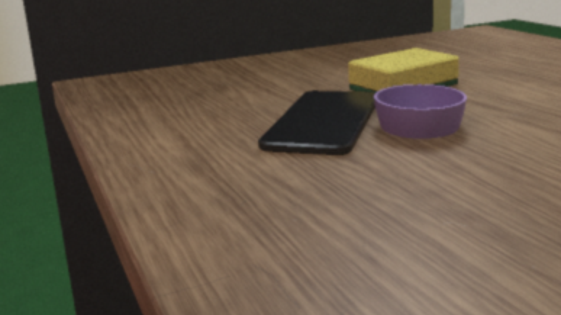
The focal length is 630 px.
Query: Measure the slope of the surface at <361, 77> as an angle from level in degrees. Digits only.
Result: 89
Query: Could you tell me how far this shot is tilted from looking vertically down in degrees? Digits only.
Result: 69
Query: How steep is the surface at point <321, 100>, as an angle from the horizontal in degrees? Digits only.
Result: 0
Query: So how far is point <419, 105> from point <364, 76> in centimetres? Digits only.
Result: 8.4
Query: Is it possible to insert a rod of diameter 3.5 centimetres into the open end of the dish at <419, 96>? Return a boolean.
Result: true
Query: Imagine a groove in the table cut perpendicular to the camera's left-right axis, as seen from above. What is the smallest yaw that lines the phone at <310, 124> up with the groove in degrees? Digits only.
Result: 18
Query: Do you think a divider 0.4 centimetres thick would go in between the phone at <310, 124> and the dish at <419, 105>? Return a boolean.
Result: true
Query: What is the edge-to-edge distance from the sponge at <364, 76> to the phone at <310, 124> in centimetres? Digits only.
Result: 0.6
